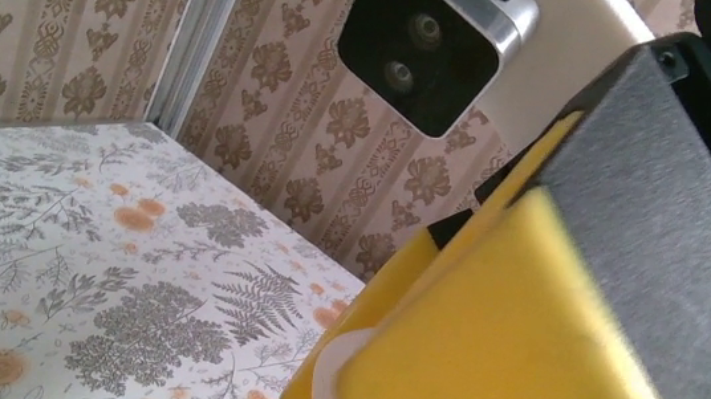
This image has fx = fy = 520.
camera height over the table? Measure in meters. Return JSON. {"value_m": 0.32}
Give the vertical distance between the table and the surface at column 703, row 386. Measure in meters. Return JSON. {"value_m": 0.30}
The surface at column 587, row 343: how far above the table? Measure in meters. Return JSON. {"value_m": 0.30}
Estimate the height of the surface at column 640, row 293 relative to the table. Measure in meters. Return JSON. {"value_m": 0.31}
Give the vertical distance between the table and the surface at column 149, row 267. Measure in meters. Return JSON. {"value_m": 0.00}
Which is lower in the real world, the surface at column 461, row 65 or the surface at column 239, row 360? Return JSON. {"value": "surface at column 239, row 360"}
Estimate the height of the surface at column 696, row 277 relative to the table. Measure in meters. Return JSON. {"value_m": 0.31}
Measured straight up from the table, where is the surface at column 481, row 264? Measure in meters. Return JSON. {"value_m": 0.30}
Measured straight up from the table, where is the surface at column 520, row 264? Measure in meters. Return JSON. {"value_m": 0.30}
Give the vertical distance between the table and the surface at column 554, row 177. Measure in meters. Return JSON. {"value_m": 0.31}
